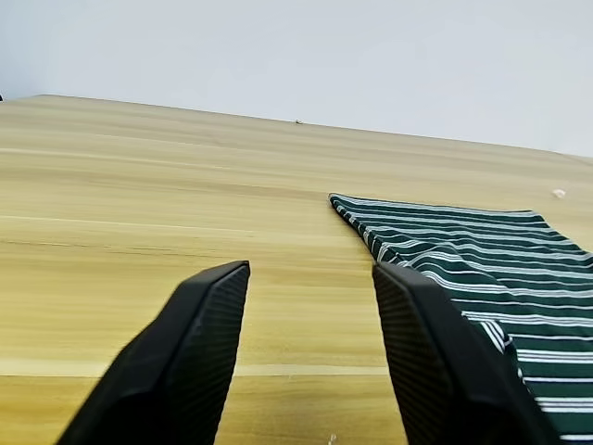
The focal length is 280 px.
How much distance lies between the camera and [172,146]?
0.466 metres

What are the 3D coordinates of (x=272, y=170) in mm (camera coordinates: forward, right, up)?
(440, -44, 111)

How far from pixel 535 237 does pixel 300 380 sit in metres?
0.352

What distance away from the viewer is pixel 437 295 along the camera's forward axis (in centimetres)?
6.8

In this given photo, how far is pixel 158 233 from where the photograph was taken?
260mm

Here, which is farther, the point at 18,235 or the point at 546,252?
the point at 546,252

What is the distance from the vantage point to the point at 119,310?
186mm

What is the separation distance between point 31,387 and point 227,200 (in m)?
0.233

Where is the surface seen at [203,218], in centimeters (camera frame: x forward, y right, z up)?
(29.1, -10.1, 2.4)

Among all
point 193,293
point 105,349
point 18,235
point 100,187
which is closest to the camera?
point 193,293

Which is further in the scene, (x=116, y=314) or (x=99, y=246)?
(x=99, y=246)

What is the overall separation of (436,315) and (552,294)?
265mm

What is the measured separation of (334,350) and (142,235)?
19.4 cm

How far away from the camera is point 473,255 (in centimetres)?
28.5

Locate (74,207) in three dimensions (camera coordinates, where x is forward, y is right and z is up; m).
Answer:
(0.276, -0.222, 0.033)

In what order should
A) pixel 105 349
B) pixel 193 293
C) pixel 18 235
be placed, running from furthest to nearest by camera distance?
pixel 18 235
pixel 105 349
pixel 193 293

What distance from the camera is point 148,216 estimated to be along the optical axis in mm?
280

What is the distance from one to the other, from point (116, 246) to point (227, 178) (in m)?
0.183

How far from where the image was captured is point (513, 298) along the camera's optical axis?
0.229 meters

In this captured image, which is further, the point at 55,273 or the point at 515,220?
the point at 515,220

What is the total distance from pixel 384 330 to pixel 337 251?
19.1 cm

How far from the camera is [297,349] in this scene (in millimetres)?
177

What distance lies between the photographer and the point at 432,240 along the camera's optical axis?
306mm
